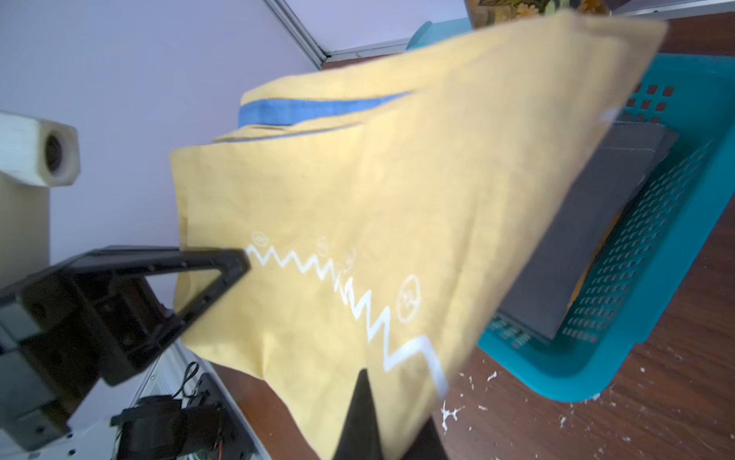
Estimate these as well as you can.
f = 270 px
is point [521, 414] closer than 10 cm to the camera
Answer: No
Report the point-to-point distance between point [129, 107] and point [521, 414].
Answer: 72.7 cm
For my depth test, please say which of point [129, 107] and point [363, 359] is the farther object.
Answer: Point [129, 107]
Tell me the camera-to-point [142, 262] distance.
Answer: 15.4 cm
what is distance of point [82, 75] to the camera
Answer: 43.4 cm
